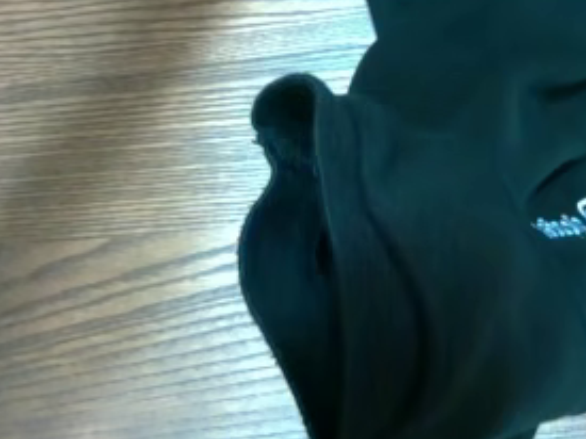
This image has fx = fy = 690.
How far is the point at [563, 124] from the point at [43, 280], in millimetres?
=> 294 mm
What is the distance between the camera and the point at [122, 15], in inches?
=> 15.7 in
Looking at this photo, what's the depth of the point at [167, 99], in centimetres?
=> 39.3 cm
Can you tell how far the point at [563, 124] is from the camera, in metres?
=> 0.328 m
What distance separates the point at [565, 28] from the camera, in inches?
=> 13.2 in
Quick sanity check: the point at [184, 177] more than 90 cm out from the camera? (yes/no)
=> no
